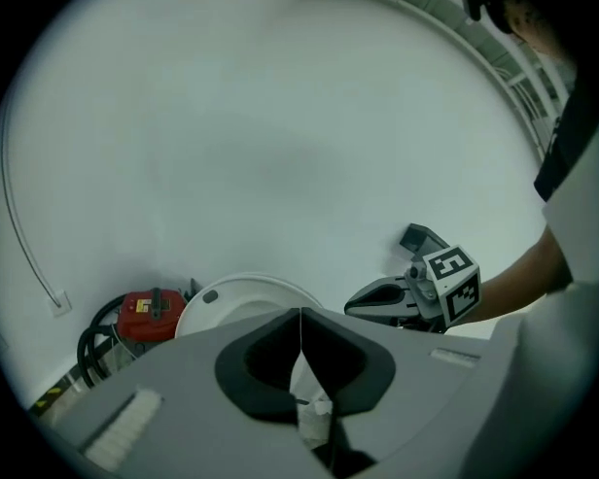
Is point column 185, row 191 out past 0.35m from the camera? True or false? True
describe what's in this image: A fisheye gripper view shows dark jaws over a grey surface, a person's arm beside a second gripper with black-and-white markers, and a machine with a hose near a pale wall.
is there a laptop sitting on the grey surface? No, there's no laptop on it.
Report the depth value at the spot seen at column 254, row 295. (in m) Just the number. 0.279
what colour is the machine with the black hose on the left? Red and black
